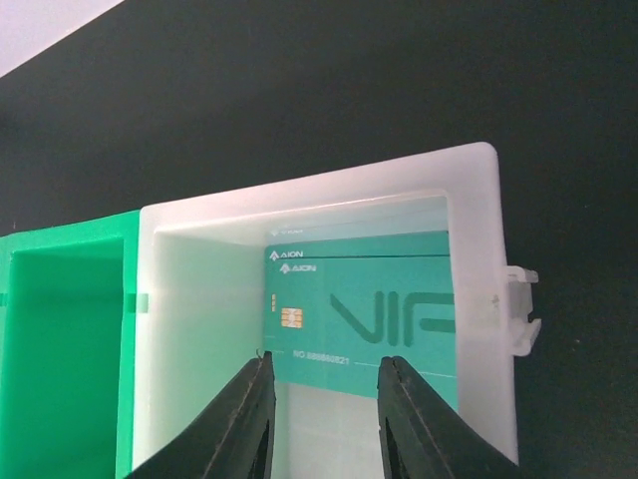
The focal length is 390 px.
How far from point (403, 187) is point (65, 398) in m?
0.23

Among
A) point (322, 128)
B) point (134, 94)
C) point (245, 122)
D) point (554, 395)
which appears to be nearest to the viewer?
point (554, 395)

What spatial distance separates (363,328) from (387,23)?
143 millimetres

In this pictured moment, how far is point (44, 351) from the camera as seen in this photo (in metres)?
0.21

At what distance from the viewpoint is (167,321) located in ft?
0.46

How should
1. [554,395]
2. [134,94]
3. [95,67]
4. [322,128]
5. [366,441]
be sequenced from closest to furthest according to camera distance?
[554,395] → [366,441] → [322,128] → [134,94] → [95,67]

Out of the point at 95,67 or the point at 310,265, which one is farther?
the point at 95,67

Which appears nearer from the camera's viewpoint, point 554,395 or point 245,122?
point 554,395

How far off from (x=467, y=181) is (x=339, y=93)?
0.13 meters

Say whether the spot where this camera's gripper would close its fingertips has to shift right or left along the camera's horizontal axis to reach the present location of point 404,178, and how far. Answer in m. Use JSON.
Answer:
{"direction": "right", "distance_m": 0.018}

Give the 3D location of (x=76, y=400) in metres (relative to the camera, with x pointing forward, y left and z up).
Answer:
(0.222, 0.137, -0.092)

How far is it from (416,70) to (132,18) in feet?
0.84

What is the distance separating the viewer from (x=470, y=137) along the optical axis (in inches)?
6.29

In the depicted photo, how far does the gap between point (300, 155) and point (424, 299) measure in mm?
104

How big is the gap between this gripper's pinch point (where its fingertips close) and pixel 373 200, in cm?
4.5

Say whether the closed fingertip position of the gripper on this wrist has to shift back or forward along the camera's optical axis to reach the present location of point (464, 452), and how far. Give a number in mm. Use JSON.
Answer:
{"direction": "back", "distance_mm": 43}

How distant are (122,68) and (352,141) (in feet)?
0.76

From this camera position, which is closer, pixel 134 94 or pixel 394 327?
pixel 394 327

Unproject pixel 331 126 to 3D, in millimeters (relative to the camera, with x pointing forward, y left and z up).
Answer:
(198, -8, 58)

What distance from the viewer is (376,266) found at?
0.500 feet

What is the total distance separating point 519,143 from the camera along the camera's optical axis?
0.15 meters

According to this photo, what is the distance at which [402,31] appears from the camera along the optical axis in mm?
181

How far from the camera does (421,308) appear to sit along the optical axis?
14.3 cm

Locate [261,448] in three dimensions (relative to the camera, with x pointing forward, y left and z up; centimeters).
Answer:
(8.0, 1.1, -4.3)

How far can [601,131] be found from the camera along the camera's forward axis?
0.14 metres

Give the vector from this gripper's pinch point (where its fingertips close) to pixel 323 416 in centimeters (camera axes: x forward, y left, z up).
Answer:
(8.4, -0.1, -4.8)

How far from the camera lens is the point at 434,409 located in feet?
0.21
